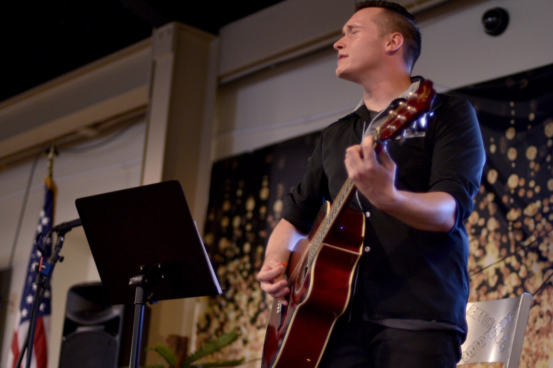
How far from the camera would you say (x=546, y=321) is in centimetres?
305

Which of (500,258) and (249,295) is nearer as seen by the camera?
(500,258)

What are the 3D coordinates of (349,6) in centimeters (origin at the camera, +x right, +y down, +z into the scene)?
(50, -121, 444)

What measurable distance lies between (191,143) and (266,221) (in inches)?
39.7

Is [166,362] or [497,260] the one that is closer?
[497,260]

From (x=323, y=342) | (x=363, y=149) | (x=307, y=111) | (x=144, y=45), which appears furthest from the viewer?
(x=144, y=45)

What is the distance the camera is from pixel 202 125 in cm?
516

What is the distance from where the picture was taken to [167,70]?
5.10 meters

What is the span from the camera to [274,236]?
188 centimetres

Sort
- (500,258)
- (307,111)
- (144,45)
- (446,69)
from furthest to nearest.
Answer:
(144,45) → (307,111) → (446,69) → (500,258)

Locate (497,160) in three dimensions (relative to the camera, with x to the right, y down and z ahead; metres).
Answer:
(1.16, -0.12, 3.40)

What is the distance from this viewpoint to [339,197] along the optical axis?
4.92ft

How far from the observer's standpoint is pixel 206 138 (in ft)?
16.8

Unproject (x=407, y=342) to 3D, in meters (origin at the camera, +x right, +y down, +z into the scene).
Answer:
(0.28, 0.33, 1.35)

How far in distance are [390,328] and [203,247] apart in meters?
0.71

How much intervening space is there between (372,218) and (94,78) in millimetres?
5132

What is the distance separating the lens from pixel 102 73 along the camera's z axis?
6.11 meters

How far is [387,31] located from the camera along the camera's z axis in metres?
1.83

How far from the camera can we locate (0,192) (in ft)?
23.2

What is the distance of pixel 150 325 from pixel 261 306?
80 centimetres

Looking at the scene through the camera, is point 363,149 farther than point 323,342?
No

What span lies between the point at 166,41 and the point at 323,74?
1357mm

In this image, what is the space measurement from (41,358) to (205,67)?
2.56 meters
